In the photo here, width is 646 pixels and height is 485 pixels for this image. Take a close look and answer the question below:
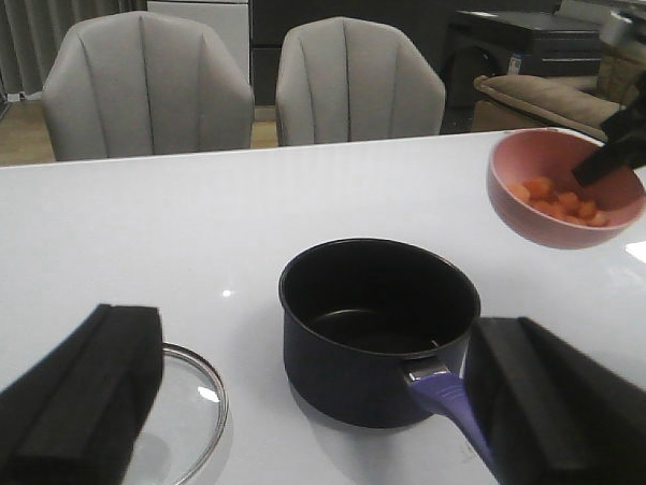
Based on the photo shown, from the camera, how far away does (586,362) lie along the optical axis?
3.34 inches

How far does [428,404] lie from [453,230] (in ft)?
1.349

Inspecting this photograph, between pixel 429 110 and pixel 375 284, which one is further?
pixel 429 110

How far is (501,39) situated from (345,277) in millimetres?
1883

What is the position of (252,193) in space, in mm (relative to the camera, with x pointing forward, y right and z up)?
(811, -110, 77)

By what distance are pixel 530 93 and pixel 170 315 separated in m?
1.577

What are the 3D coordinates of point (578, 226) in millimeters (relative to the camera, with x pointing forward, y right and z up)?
(422, 202, 13)

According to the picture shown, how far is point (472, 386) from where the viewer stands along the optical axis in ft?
0.343

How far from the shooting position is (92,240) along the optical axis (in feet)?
2.196

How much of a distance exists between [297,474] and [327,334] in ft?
0.504

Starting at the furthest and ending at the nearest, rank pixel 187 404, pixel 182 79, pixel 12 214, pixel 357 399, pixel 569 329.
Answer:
pixel 182 79 > pixel 12 214 > pixel 569 329 > pixel 187 404 > pixel 357 399

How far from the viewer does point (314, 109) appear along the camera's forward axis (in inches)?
55.32

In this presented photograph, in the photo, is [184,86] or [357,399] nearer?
[357,399]

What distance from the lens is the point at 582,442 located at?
0.260 ft

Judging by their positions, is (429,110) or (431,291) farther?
(429,110)

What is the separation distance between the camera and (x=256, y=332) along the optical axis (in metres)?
0.529

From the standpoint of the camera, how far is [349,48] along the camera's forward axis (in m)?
1.429

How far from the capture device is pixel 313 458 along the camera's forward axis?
0.411 metres

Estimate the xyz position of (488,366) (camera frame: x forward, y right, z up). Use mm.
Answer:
(97, 30, -22)

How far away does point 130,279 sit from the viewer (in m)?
0.600

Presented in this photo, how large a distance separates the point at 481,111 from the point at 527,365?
1975 millimetres

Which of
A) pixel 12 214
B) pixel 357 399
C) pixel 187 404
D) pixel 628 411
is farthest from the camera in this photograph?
pixel 12 214

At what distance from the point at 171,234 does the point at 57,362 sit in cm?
62.4
